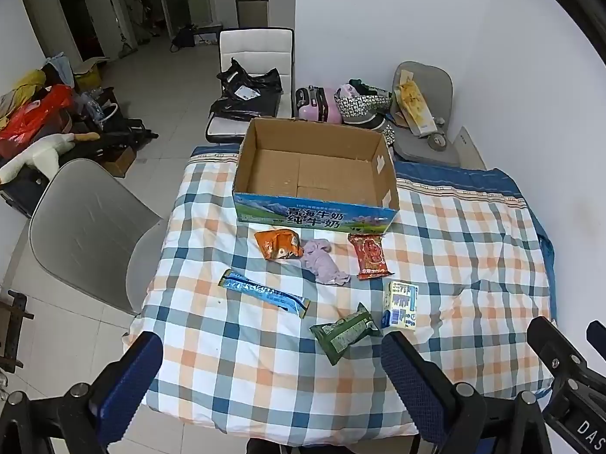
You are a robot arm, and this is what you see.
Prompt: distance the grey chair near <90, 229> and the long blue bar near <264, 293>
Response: 61.7 cm

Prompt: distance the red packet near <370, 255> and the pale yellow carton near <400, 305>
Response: 13.1 cm

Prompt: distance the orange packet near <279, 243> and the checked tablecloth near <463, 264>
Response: 47.2 cm

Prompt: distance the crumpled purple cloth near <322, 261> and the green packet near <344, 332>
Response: 15.9 cm

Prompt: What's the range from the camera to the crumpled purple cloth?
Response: 54.9 cm

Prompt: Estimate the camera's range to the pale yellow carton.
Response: 47.8 cm

